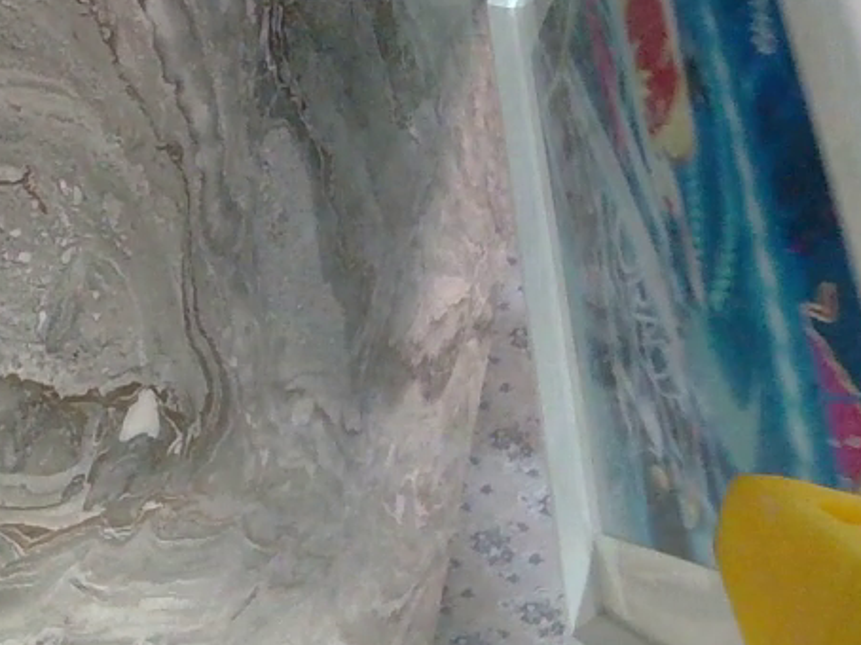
Gripper needs to go left or right to reach the marble seen at (114, 203)?
=> Left
From the fingertips, how far forward (along the gripper axis) is the marble seen at (114, 203)? A rough figure will do.
=> 14 centimeters
